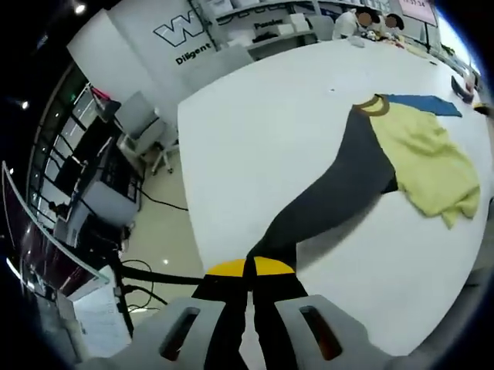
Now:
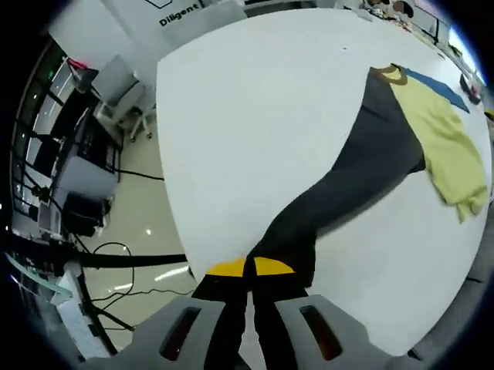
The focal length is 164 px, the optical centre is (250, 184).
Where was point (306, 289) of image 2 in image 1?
hidden
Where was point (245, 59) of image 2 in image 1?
[250, 109]
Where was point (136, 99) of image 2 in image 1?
[157, 135]
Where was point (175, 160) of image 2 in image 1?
[198, 194]
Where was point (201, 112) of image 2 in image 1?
[217, 158]
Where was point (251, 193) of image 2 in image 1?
[251, 218]
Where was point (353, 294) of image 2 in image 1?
[331, 295]
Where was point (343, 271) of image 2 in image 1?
[320, 274]
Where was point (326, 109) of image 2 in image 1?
[311, 150]
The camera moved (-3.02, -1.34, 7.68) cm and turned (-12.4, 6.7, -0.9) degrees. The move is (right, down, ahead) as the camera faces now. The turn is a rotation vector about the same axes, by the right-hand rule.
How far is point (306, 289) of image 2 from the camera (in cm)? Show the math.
In image 1: hidden, so can't triangulate
Depth: about 14.0 cm
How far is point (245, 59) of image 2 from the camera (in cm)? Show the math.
In image 1: (250, 109)
Lens distortion: too large to triangulate
Depth: about 29.8 cm
